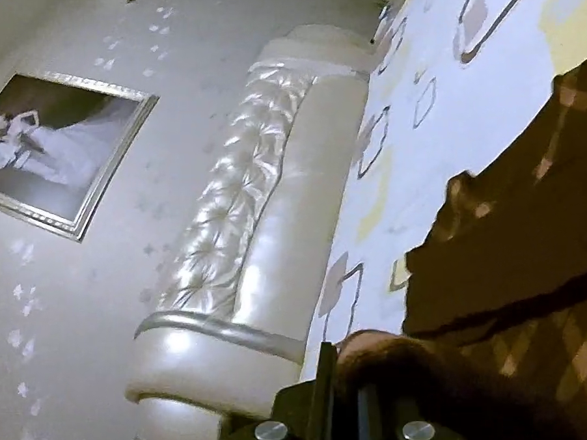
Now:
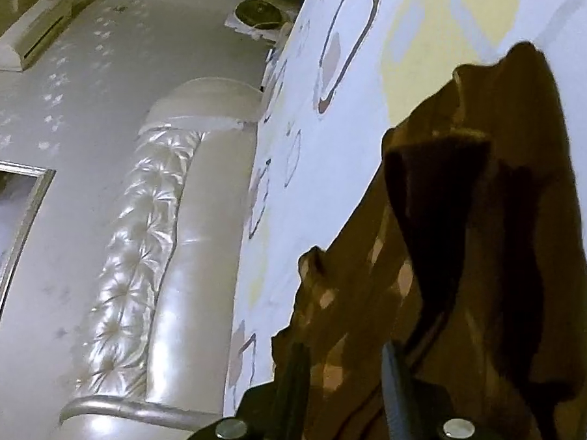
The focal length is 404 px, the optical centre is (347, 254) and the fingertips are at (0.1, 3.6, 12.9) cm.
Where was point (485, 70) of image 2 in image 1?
out of view
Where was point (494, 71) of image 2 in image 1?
out of view
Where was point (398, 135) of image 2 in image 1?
[569, 79]
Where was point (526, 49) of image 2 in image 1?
out of view
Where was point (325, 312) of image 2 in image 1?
[477, 223]
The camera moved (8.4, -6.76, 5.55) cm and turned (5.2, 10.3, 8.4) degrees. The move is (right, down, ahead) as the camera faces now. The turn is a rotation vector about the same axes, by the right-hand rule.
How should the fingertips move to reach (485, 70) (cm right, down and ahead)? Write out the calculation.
Same point in image 1: out of view, so can't triangulate
Depth by eye ≈ 20.2 cm
Right of the camera ≈ 7.8 cm
Down from the camera ≈ -10.4 cm
From the fingertips = (right, down, depth) - fingertips = (7.8, -10.4, 20.2) - (0.1, 3.6, 12.9) = (7.7, -14.0, 7.3) cm
Between the fingers? no
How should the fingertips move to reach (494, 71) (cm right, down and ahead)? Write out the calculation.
Same point in image 1: out of view, so can't triangulate
Depth by eye ≈ 19.4 cm
Right of the camera ≈ 8.1 cm
Down from the camera ≈ -10.1 cm
From the fingertips = (right, down, depth) - fingertips = (8.1, -10.1, 19.4) - (0.1, 3.6, 12.9) = (8.0, -13.7, 6.5) cm
Between the fingers? no
